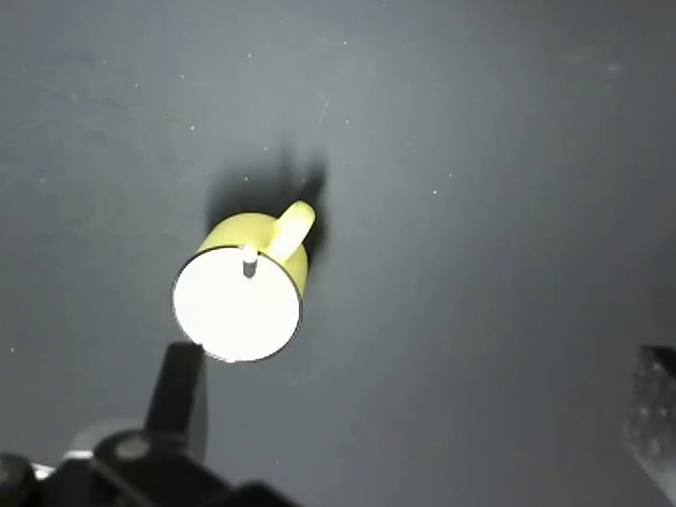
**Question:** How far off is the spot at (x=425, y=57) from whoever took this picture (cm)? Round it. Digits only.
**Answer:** 57

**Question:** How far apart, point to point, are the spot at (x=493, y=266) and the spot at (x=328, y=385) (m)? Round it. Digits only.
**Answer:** 0.18

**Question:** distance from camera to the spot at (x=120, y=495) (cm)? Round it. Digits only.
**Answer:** 10

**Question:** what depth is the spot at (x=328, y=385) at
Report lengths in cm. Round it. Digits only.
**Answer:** 69

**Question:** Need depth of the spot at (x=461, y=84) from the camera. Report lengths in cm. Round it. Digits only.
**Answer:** 58

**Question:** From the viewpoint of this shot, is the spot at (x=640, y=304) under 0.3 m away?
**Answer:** no

